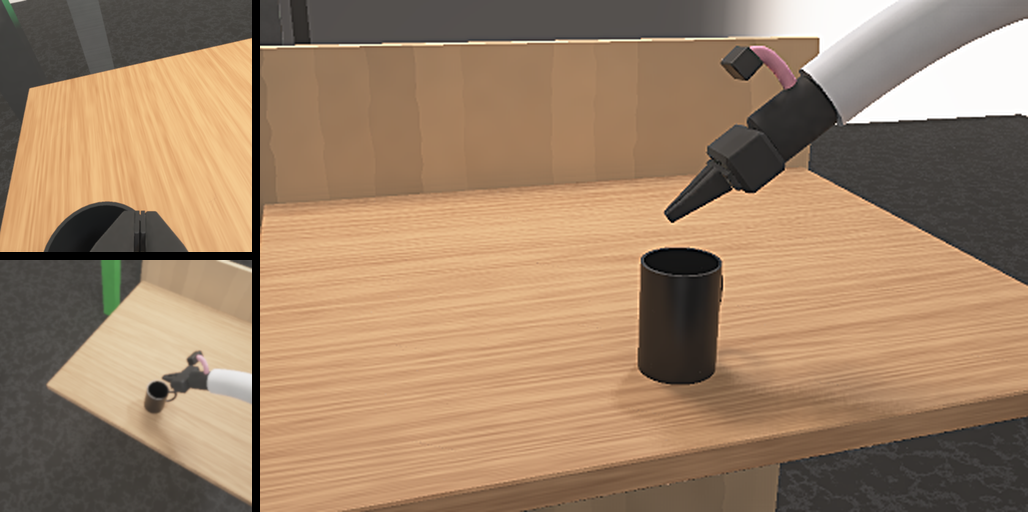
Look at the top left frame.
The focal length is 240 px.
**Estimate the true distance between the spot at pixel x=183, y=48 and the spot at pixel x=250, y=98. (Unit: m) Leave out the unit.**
2.008

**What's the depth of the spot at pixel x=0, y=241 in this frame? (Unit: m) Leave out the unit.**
0.291

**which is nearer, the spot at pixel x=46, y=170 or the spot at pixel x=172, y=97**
spot at pixel x=46, y=170

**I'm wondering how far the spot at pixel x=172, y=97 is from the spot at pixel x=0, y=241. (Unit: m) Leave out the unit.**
0.318

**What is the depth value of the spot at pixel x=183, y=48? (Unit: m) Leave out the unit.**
2.238

